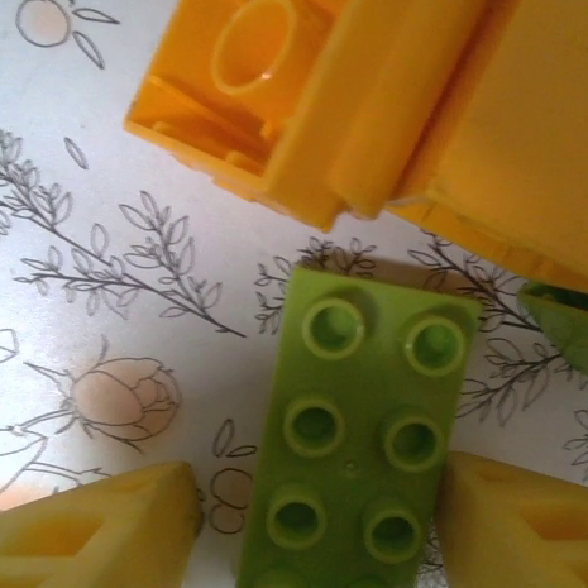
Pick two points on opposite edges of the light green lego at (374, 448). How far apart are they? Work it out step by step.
Real size ≈ 3.0 cm
Opposite edges: (265, 429), (443, 460)
Size in pixels = √((443 − 265)² + (460 − 429)²) = 181 px
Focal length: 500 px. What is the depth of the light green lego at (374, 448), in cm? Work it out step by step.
Depth = focal length × real size / size in pixels = 500 × 3.0 / 181 = 8.3 cm
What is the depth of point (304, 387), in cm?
7.9
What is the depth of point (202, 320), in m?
0.088
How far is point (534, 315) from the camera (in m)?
0.086
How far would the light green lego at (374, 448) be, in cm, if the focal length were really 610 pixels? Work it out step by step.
Depth = focal length × real size / size in pixels = 610 × 3.0 / 181 = 10.1 cm
